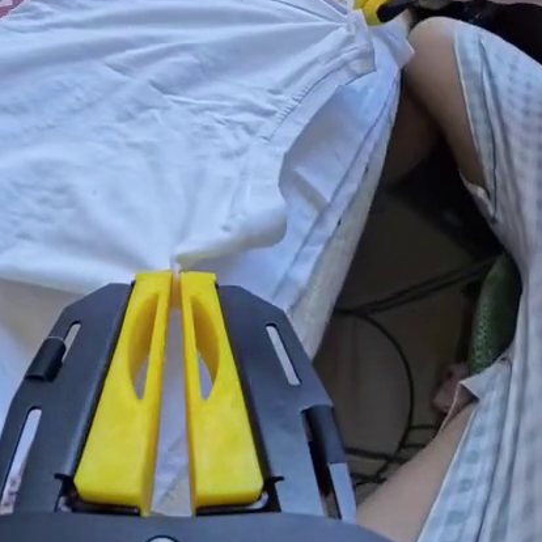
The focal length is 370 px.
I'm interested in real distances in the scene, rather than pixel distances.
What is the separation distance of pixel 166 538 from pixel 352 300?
39.41 inches

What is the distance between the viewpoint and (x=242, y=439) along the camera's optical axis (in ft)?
0.23

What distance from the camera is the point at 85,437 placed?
6.4cm

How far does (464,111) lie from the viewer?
1.567ft

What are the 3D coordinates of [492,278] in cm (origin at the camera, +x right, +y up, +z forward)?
(28.8, -0.9, 44.1)

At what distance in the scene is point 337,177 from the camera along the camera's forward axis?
14.16 inches

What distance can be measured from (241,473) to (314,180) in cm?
30.9

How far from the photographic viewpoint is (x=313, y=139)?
35.5 centimetres

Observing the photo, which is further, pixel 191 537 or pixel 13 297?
pixel 13 297

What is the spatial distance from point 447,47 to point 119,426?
64.5 cm

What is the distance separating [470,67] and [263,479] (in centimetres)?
59.4

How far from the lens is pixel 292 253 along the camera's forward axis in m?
0.31

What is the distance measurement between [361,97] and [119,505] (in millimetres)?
462

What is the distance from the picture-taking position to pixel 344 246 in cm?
36.3

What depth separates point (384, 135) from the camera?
44.3cm

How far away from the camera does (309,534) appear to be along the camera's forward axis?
5.2cm

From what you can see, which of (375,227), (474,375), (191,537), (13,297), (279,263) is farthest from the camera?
(375,227)

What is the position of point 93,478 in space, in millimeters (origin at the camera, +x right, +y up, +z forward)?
(-31, -40, 57)

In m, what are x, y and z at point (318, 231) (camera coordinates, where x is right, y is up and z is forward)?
(0.044, 0.035, 0.335)

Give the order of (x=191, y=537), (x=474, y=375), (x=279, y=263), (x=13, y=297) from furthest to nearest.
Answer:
(x=474, y=375), (x=279, y=263), (x=13, y=297), (x=191, y=537)

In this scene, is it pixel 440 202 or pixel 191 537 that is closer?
pixel 191 537

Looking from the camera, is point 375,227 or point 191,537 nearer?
point 191,537

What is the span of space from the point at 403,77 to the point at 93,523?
0.68 meters
